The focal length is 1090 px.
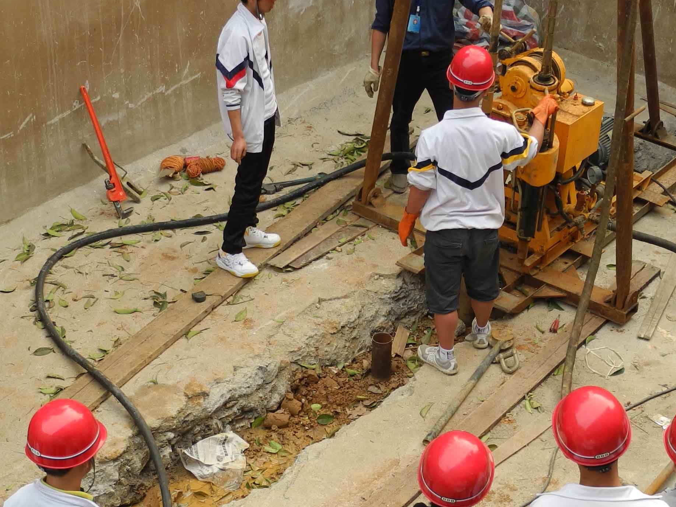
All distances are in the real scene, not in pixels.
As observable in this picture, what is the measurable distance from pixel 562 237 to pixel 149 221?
10.8 ft

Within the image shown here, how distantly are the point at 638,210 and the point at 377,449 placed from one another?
3.71m

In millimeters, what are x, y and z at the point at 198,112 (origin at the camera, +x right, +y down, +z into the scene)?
(-1249, -1262, 10057)

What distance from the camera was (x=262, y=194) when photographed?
930 centimetres

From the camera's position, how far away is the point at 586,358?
25.4 ft

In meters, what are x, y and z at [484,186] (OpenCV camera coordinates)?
(0.97, -0.44, 7.18)

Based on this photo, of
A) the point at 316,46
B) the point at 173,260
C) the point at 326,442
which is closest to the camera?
the point at 326,442

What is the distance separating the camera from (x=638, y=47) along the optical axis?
432 inches

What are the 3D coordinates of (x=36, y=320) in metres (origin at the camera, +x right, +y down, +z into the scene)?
(-2.08, 0.47, 7.70)

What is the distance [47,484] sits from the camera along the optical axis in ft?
13.3

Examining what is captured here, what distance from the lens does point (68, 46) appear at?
879 cm

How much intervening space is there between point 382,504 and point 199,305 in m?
2.25

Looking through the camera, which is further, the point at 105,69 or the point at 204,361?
the point at 105,69

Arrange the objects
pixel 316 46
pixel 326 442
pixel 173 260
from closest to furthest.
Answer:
pixel 326 442
pixel 173 260
pixel 316 46

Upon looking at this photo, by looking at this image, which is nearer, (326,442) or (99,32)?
(326,442)

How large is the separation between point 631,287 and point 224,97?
3342mm

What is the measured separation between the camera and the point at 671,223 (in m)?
9.28

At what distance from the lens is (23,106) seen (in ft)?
28.3

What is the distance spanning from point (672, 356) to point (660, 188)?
2.36 metres

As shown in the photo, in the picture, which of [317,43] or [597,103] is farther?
[317,43]

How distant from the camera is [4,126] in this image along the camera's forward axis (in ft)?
28.0

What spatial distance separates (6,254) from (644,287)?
4875 millimetres

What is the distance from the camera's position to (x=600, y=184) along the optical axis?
8657mm
